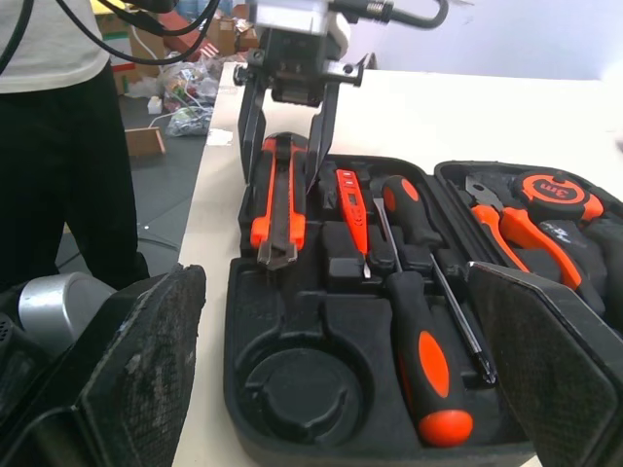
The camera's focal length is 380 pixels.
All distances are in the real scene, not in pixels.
point-to-point distance pixel (230, 189)–pixel (291, 278) - 13 centimetres.
pixel (275, 436) vs the open tool case at (321, 282) farther - The open tool case at (321, 282).
the orange tester at (352, 208) or pixel (230, 189) nearer camera - The orange tester at (352, 208).
more remote of pixel (334, 283) and pixel (455, 406) - Pixel (334, 283).
more remote of pixel (237, 407) and pixel (291, 278) - Pixel (291, 278).
3D distance between pixel (601, 299) and the open tool case at (321, 282) - 17 centimetres.
